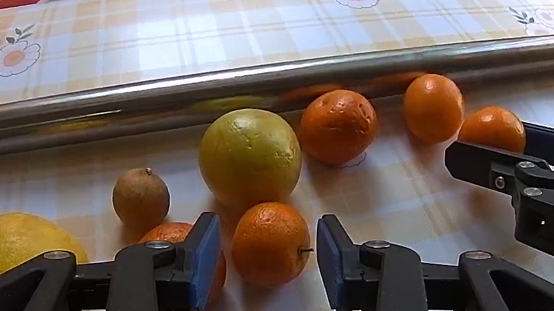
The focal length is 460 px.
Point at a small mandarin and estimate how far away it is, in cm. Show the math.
Position in the image: (270, 242)
Edges: (271, 202), (271, 288)
Span in pixels = 288 − 202 = 86 px
True span ≈ 3.5 cm
Distance from the camera = focal length × true span ÷ span in pixels = 460 × 3.5 ÷ 86 = 18.7 cm
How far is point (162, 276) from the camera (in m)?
0.10
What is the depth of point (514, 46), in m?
0.28
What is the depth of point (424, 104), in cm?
24.0
